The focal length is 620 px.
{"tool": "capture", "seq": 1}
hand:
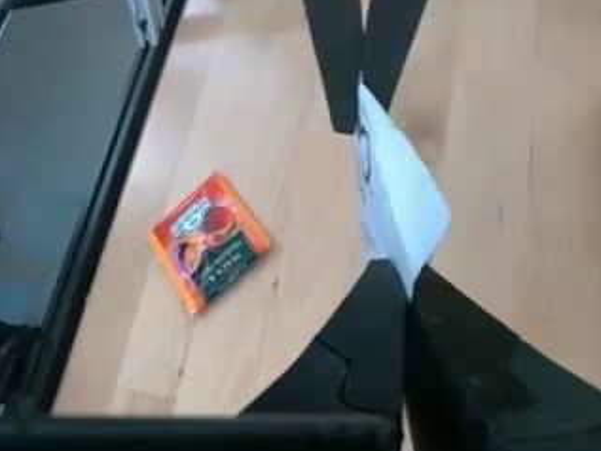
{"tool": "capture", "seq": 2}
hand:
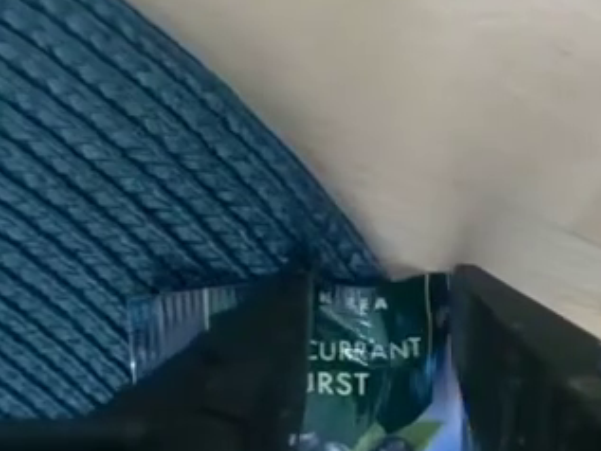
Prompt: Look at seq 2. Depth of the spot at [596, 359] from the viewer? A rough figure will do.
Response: The depth at the spot at [596, 359] is 7cm.

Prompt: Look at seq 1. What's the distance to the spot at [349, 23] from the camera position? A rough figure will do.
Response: The estimated depth of the spot at [349, 23] from the camera is 11cm.

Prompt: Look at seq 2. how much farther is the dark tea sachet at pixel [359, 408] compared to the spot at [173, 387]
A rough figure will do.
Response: The additional distance from the camera to the dark tea sachet at pixel [359, 408], beyond the spot at [173, 387], is 4cm.

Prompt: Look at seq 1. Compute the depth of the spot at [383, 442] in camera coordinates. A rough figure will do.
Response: Seen from the camera, the spot at [383, 442] lies at a depth of 4cm.

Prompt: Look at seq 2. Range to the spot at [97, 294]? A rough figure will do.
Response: The picture puts the spot at [97, 294] at a depth of 10cm.

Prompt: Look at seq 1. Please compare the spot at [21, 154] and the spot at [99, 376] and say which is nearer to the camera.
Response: Between the spot at [21, 154] and the spot at [99, 376], the one more in the foreground is the spot at [99, 376].

